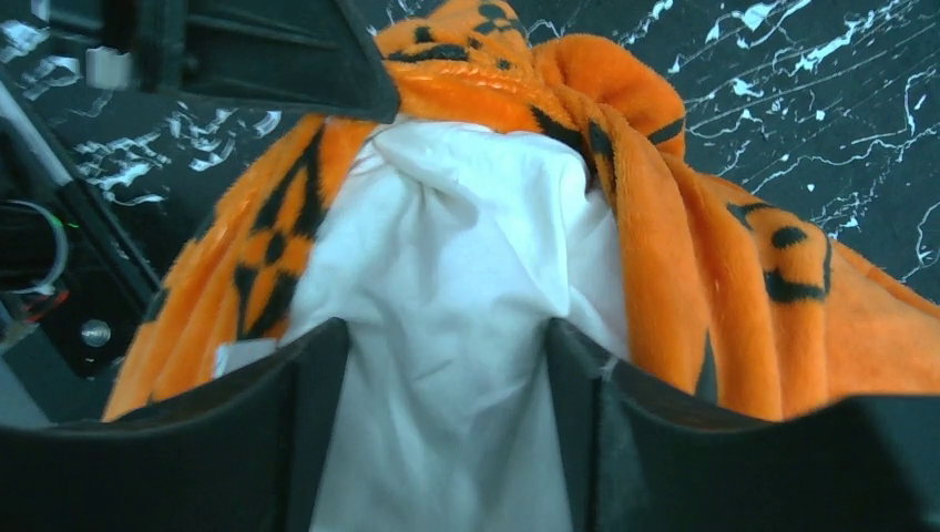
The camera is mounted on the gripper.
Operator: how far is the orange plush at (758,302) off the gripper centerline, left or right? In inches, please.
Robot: right: 3.5 in
